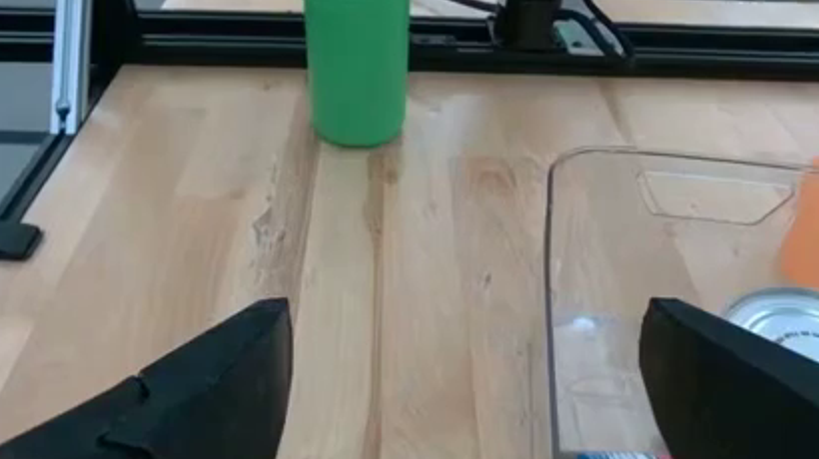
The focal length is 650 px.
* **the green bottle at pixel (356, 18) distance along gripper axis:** 33.8 cm.
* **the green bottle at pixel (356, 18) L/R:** Left.
